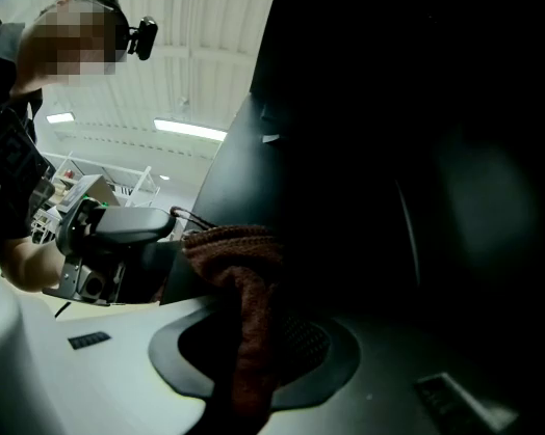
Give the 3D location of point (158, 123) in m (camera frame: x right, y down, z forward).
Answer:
(-1.585, -1.353, 1.675)

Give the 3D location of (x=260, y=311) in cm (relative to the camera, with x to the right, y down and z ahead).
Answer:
(-0.6, 5.8, 8.8)

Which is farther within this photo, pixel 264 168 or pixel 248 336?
pixel 264 168

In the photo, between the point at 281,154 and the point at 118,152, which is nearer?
the point at 281,154

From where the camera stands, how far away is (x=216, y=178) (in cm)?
15.7

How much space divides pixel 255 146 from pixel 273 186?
0.06m

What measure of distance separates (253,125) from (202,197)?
0.469ft

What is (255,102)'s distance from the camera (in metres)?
0.24

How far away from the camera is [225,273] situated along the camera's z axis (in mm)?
98

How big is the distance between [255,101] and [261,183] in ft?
0.62

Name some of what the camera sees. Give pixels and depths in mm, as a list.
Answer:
- brown cloth (256, 325): 83 mm

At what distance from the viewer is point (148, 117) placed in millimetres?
1958

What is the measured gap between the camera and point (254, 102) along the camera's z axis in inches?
9.53

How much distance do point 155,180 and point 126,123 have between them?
134.1 cm

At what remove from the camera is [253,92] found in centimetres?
25.5

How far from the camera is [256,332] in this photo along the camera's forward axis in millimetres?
82

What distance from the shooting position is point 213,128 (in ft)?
6.14

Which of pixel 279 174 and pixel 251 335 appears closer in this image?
pixel 251 335
